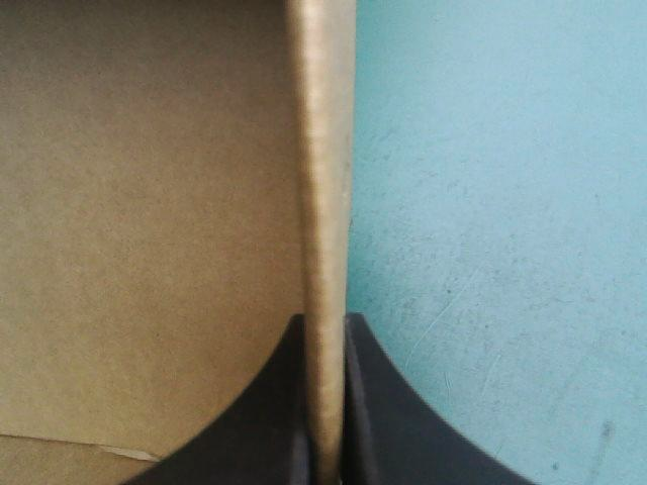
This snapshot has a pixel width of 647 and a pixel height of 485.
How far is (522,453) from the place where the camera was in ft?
0.99

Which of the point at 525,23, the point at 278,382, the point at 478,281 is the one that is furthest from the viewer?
the point at 525,23

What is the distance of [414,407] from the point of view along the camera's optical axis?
81 mm

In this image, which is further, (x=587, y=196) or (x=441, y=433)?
(x=587, y=196)

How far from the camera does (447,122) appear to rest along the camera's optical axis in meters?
0.36

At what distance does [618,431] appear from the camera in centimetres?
29.9

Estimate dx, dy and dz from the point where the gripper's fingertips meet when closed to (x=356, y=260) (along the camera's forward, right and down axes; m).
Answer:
(0.221, 0.023, -0.004)

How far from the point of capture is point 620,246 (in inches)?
12.93

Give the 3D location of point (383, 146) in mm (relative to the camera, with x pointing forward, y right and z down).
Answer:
(365, 45, -53)

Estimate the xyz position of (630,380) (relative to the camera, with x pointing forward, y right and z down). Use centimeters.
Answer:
(30.6, 18.8, 9.8)

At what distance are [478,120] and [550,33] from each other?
0.09m

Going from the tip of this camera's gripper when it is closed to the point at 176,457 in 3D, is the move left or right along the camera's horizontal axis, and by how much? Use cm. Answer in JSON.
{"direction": "left", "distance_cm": 2.0}

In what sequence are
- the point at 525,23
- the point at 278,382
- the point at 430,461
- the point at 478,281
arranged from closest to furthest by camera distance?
the point at 430,461, the point at 278,382, the point at 478,281, the point at 525,23

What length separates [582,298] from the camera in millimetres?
322

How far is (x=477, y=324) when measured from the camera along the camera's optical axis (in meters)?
0.32

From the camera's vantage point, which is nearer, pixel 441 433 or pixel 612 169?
pixel 441 433

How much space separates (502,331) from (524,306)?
2.2 centimetres

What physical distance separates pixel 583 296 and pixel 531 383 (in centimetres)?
6.5

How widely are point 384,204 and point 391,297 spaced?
66 mm

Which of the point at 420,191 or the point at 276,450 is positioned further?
the point at 420,191

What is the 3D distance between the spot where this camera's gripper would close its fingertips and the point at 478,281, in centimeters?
23.3

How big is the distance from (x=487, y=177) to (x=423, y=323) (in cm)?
11.2

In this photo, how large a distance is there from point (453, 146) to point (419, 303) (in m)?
0.12

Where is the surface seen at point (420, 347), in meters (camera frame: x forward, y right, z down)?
(0.324, 0.064, 0.083)

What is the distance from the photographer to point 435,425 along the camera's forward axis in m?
0.08

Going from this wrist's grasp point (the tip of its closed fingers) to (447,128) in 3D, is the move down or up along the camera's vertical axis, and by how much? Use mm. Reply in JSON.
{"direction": "up", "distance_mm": 98}

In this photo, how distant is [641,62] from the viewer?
36.2cm
